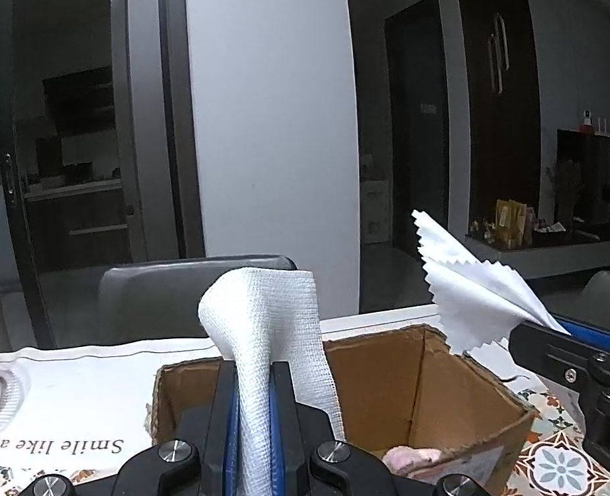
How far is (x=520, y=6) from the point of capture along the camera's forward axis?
225.5cm

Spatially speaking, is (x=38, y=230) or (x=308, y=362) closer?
(x=308, y=362)

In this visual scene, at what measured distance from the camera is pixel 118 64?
141.2 cm

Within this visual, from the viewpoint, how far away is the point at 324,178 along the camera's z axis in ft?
4.843

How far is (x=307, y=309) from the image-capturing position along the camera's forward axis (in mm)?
143

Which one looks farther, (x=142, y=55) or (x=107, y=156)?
(x=107, y=156)

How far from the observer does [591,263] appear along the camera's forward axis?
2.398 metres

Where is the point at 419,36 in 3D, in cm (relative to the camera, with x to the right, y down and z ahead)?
(93.7, -165.2, 280.4)

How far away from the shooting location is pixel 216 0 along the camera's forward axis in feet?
3.995

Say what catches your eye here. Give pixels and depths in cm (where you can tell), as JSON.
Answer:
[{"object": "white woven cloth", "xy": [267, 324]}, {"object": "open cardboard box", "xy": [469, 410], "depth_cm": 28.5}]

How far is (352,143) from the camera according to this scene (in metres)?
1.469

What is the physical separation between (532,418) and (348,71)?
1400mm

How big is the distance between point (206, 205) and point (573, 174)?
2.426 metres

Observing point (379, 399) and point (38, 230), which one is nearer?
point (379, 399)

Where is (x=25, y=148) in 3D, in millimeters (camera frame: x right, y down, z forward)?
(-2482, -948, 2973)

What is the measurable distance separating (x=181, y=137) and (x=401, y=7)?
2.611m

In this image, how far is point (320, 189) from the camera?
58.38 inches

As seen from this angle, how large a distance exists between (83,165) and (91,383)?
10.850 ft
